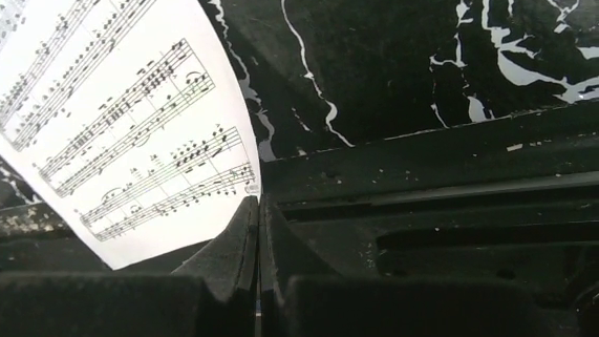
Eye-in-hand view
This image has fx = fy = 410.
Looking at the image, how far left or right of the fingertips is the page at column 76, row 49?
About 8.8 cm left.
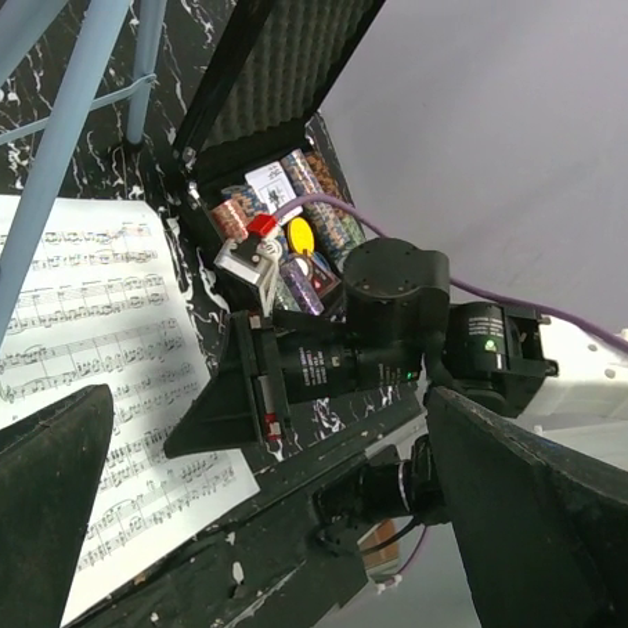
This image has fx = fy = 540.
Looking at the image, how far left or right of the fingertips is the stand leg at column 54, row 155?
About 9.2 cm left.
